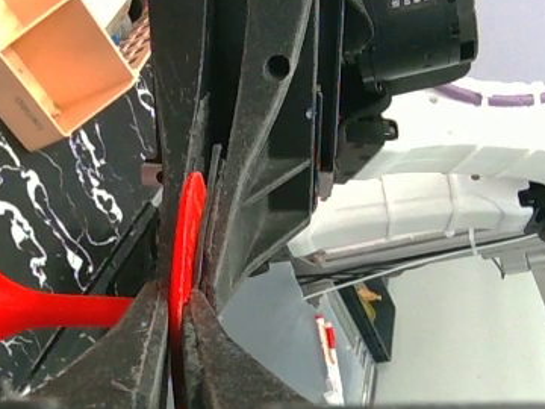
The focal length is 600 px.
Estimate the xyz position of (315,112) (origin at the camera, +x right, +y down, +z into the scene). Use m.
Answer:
(0.015, -0.032, 0.217)

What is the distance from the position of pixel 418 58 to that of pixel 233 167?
5.50 inches

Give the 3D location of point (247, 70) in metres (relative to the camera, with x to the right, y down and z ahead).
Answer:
(-0.008, -0.043, 0.193)

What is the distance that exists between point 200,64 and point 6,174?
1.014ft

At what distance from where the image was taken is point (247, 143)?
0.185 metres

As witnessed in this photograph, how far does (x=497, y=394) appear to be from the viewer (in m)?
2.758

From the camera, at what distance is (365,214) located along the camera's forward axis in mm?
507

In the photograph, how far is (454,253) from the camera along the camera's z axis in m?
0.786

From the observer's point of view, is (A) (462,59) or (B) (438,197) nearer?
(A) (462,59)

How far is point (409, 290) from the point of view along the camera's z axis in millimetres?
3549

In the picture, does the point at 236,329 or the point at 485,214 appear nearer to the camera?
the point at 485,214

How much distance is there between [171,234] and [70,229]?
1.153 feet

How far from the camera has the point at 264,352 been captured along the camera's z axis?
29.44 inches

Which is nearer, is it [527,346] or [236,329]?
[236,329]

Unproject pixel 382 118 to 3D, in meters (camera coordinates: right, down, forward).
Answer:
(0.062, -0.049, 0.360)

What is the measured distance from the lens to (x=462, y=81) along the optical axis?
39.5 centimetres

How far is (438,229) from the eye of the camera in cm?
51.5

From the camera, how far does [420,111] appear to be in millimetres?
383

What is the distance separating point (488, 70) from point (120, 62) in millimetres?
454

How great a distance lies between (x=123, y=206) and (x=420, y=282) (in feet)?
10.513

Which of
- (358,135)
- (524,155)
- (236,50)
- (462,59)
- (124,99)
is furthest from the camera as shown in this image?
(124,99)

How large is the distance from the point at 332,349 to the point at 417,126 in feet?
1.991

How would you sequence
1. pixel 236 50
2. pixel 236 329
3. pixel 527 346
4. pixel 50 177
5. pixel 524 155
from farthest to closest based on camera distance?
pixel 527 346 → pixel 236 329 → pixel 50 177 → pixel 524 155 → pixel 236 50
